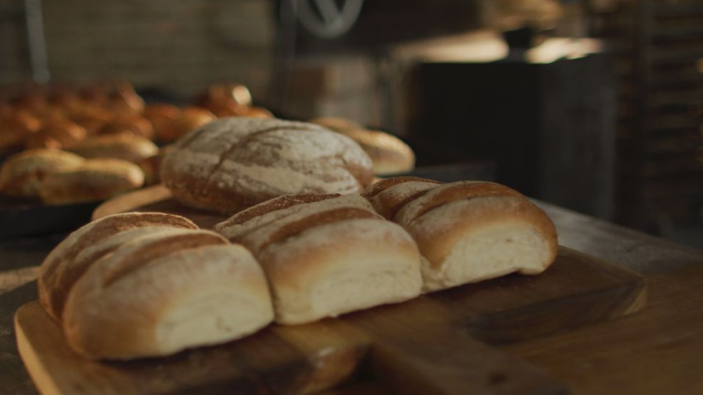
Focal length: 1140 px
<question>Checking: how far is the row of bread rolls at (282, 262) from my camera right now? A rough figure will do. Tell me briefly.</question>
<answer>Maybe 724 mm.</answer>
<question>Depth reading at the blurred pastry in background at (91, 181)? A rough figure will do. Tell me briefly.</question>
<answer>Somewhere near 1100 mm.</answer>
